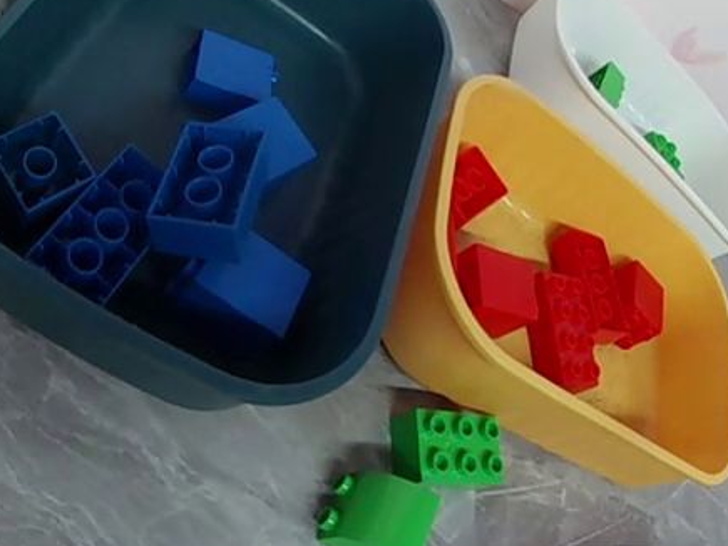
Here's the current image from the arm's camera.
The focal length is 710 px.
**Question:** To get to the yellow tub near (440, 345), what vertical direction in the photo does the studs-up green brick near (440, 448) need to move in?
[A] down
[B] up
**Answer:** B

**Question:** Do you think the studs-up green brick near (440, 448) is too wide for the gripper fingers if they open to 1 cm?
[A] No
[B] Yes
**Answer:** B

